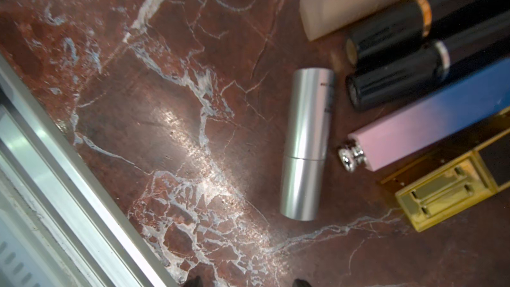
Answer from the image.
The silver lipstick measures 0.02 m across.
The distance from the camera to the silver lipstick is 0.11 m.
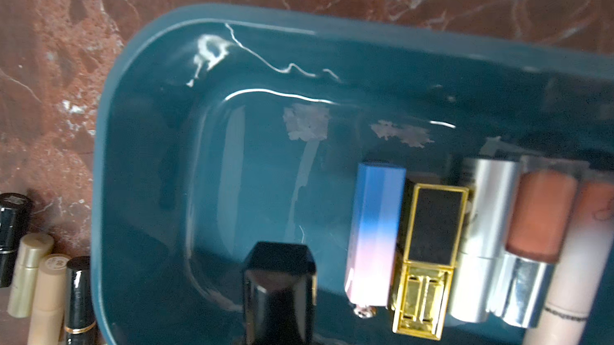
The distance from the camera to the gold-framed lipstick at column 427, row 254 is 0.14 m.
